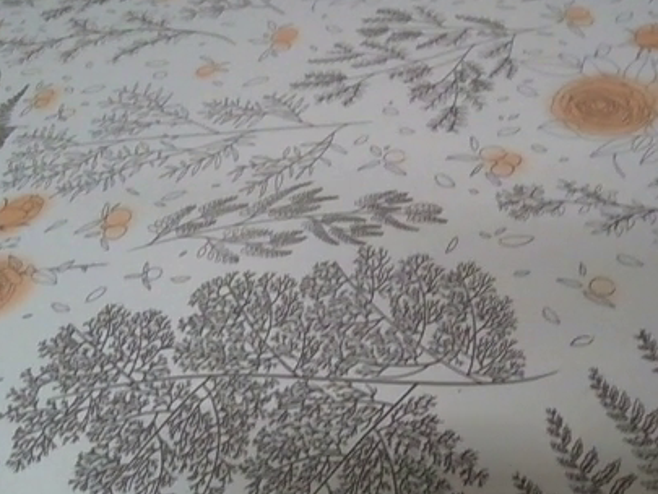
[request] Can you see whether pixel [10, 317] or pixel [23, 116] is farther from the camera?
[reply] Pixel [23, 116]
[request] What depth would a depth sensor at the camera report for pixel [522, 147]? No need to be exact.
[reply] Around 24 centimetres
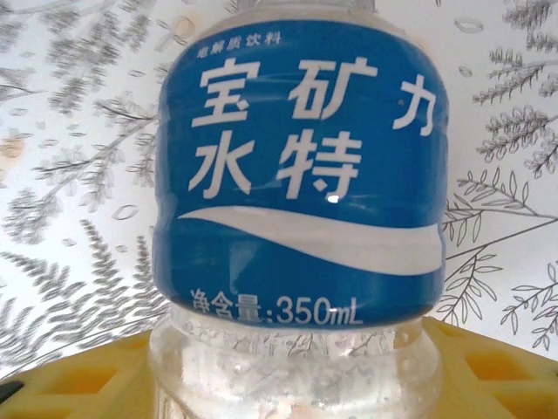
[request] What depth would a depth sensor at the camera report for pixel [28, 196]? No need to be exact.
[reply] Around 15 centimetres
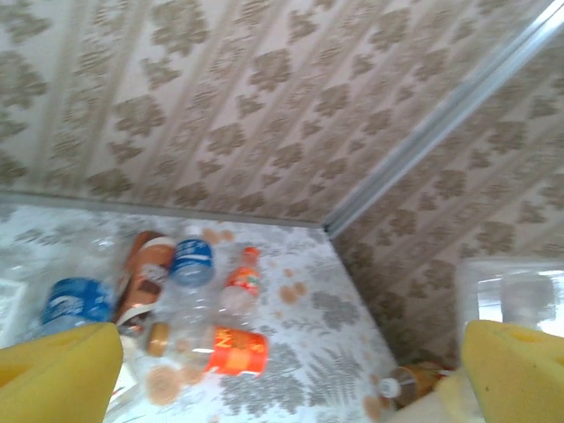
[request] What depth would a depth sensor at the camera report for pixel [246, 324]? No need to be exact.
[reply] Around 50 centimetres
